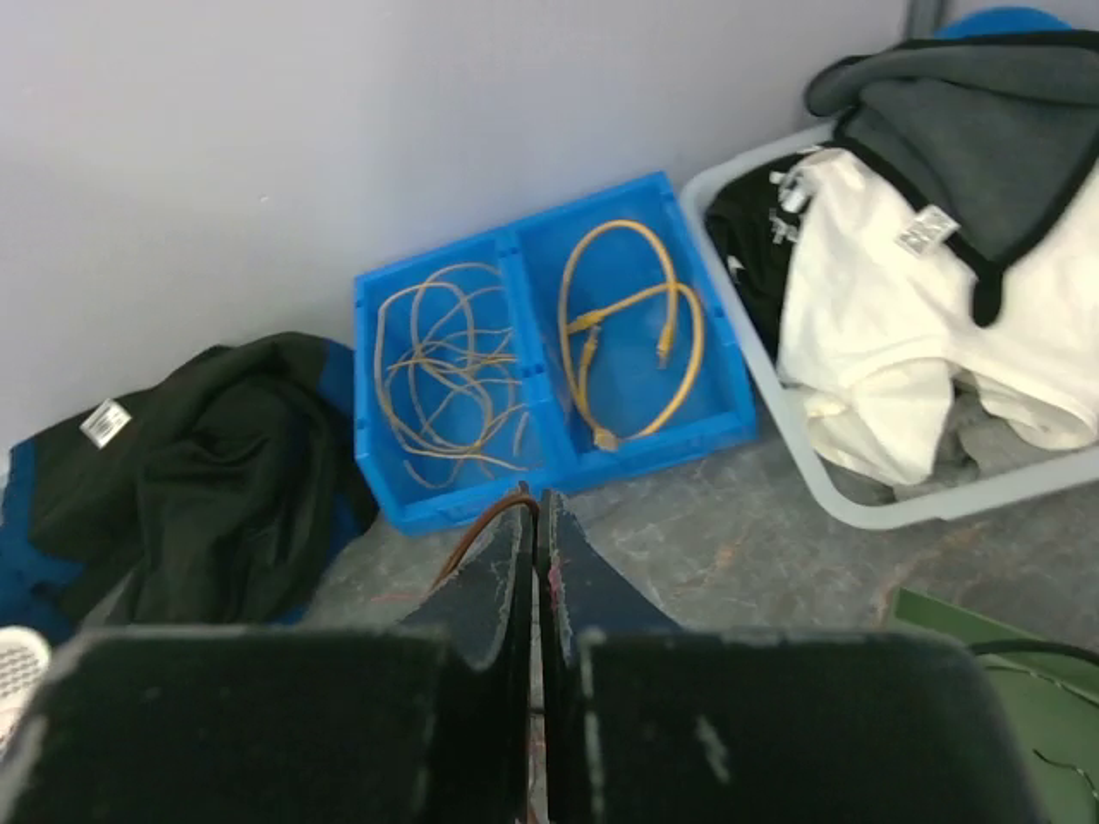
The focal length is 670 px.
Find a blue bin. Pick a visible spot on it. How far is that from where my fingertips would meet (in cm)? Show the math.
Where the fingertips would meet: at (537, 507), depth ≈ 14.9 cm
Blue bin: at (528, 249), depth ≈ 61.7 cm
Forward = object depth − fingertip depth = 61.7 − 14.9 = 46.8 cm
Right of the fingertips ≈ -1.5 cm
Down from the fingertips ≈ -17.1 cm
Straight-line distance = √(forward² + right² + down²) = √(46.8² + (-1.5)² + (-17.1)²) = 49.8 cm
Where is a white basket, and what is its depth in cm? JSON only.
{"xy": [1070, 471], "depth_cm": 38.3}
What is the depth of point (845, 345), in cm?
45.9
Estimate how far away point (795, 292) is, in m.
0.50
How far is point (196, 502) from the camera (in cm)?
50.4
